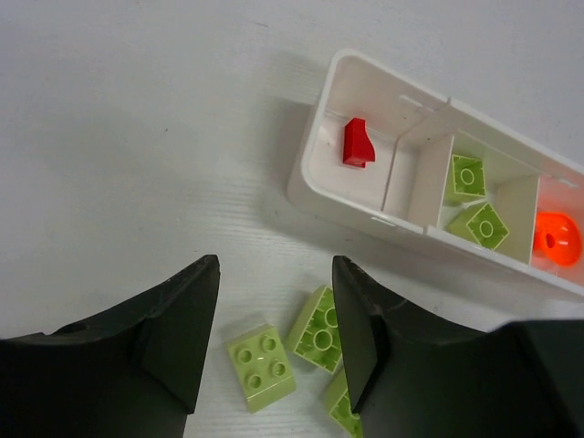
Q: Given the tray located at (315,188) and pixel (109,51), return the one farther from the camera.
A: For the tray located at (315,188) versus pixel (109,51), the deeper object is pixel (109,51).
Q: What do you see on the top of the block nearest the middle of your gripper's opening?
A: Raised round studs
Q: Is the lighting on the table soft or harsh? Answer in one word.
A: Soft
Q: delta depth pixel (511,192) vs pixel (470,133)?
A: Along the optical axis, pixel (511,192) is offset behind pixel (470,133) by 4.0 centimetres.
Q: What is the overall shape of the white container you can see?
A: A long rectangle with rounded corners
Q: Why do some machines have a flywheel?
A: A flywheel stores rotational energy and helps keep the machine's speed steady.
